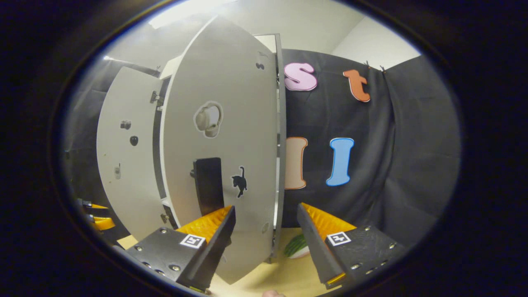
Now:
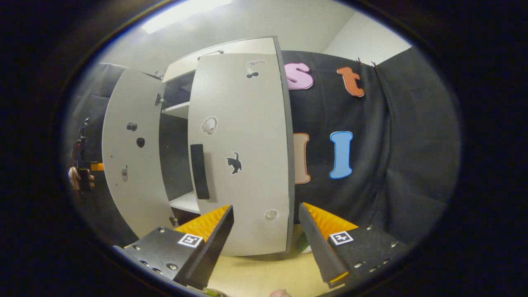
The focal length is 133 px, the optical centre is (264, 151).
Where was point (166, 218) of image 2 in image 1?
[157, 216]
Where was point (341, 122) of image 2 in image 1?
[343, 128]
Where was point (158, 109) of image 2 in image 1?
[153, 107]
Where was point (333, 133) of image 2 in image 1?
[333, 138]
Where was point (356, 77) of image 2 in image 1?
[363, 81]
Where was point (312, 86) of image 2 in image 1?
[316, 87]
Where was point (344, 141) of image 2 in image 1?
[344, 148]
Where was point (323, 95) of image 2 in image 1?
[327, 98]
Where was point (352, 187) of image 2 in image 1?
[348, 195]
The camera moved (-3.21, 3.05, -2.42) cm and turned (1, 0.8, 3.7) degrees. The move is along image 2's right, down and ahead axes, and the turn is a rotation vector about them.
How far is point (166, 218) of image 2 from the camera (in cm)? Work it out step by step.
In image 1: (157, 216)
Lens distortion: too large to triangulate
Estimated depth ≈ 37.8 cm
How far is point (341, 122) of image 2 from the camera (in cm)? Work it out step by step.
In image 1: (343, 128)
Lens distortion: too large to triangulate
Estimated depth ≈ 69.6 cm
